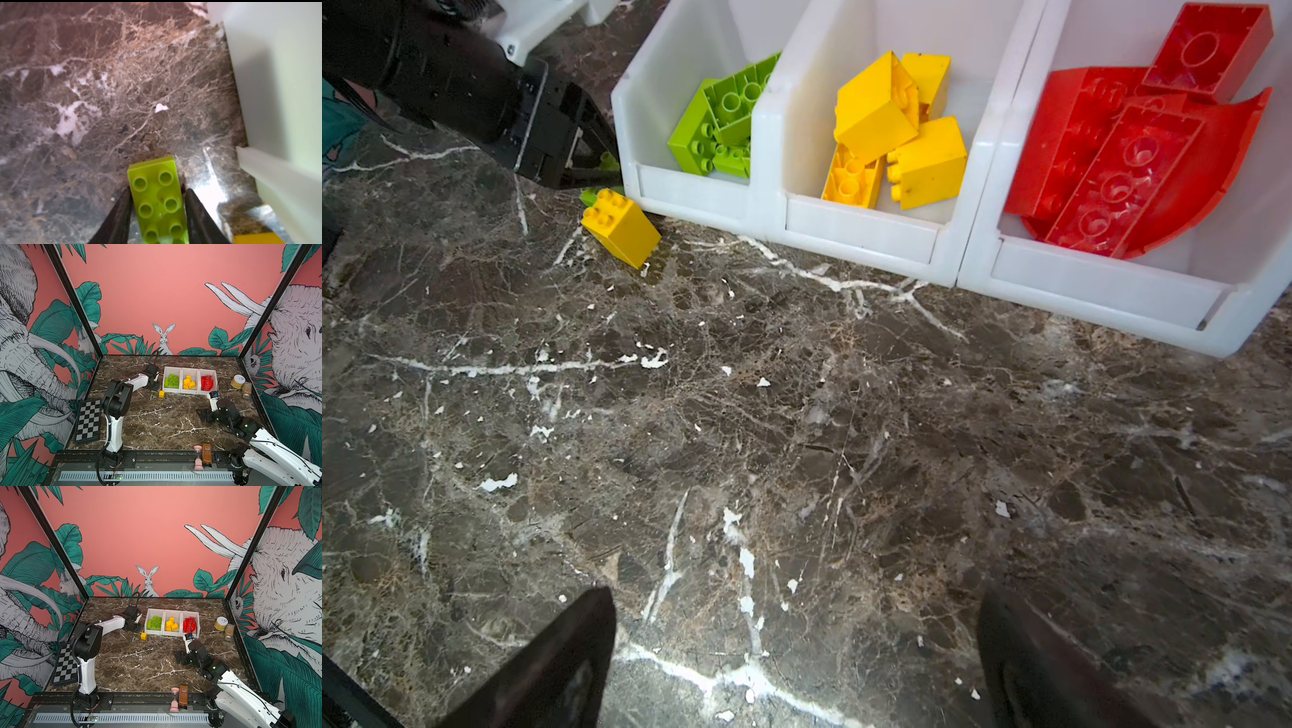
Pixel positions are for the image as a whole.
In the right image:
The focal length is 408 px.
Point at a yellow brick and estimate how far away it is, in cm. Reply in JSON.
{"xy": [622, 226], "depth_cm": 29.0}
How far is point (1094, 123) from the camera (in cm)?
20.2
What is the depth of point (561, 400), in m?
0.297
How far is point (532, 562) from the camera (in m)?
0.261
